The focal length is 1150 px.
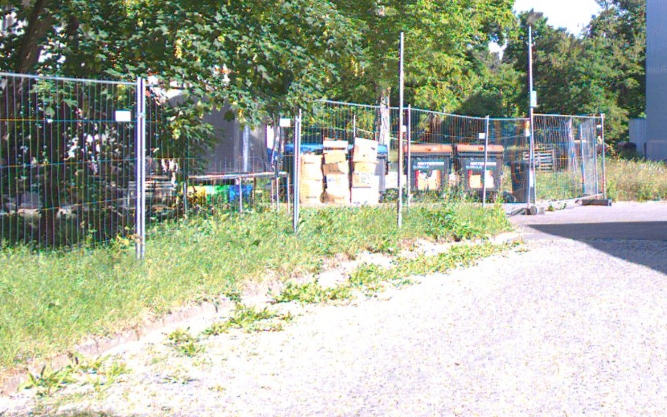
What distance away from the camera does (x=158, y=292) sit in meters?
10.3

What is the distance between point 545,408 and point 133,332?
4.12 m

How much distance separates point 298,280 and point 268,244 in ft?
3.36

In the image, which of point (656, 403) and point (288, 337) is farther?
point (288, 337)

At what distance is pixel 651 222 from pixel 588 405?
14829mm

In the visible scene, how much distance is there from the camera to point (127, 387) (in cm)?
747

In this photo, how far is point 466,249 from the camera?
15900 mm

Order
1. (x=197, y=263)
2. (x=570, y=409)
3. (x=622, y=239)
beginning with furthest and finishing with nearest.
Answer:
(x=622, y=239)
(x=197, y=263)
(x=570, y=409)

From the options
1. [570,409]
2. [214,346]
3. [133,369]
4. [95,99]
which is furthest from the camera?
[95,99]

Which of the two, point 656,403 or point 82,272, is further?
point 82,272

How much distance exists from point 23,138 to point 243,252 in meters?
3.15

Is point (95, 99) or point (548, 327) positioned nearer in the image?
point (548, 327)

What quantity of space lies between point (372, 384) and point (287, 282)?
477cm

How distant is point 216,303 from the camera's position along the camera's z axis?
11027 millimetres

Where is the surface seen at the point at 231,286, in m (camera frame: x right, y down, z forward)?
(-0.97, 0.72, 11.46)

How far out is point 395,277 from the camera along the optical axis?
43.2 feet

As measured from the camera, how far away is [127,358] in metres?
8.55

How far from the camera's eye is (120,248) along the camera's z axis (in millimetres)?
13000

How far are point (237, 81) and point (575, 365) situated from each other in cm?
581

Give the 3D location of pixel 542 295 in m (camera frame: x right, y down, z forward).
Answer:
(2.05, 0.82, 11.27)

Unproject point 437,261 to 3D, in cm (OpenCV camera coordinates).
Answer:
(134, 66, 1493)

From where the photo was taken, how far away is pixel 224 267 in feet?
38.0

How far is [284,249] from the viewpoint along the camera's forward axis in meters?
13.2
